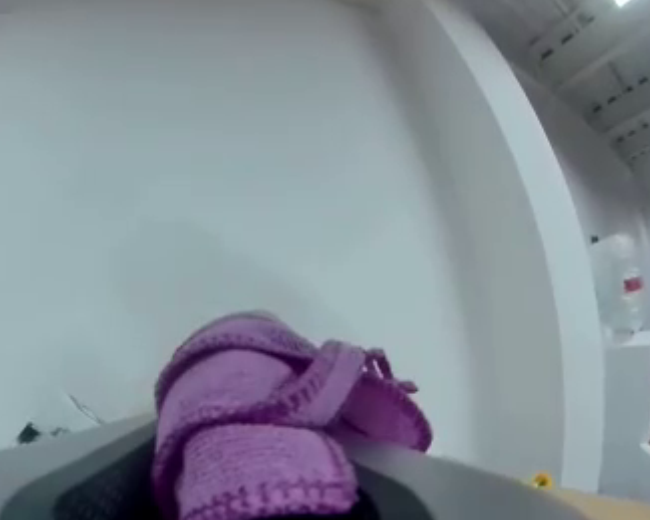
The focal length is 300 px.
Query: What depth does the camera see the spot at (193, 41) at, in millimetres?
Result: 769 millimeters
Query: Along the viewing direction, how far away is the spot at (43, 93), in millimetres?
Result: 499 millimeters
Query: Find which of the spot at (494, 288) and the spot at (23, 312) lies farther from the camera.
Result: The spot at (494, 288)
Query: Depth to the spot at (478, 121), please. Answer in millimetres.
Result: 1076 millimeters
Query: What is the depth value of the spot at (135, 183), in millimetres?
Result: 584 millimeters
Query: The spot at (23, 312) to the spot at (193, 41), how far, in millimetres?
Result: 908 millimeters
Query: Estimate, in the real 3D scene, the distance from the spot at (478, 121) to the spot at (494, 288). Answer in millimetres.
Result: 583 millimeters
Query: How far away does the spot at (245, 125) sit from the point where this was shot, in millimetres?
Result: 774 millimeters
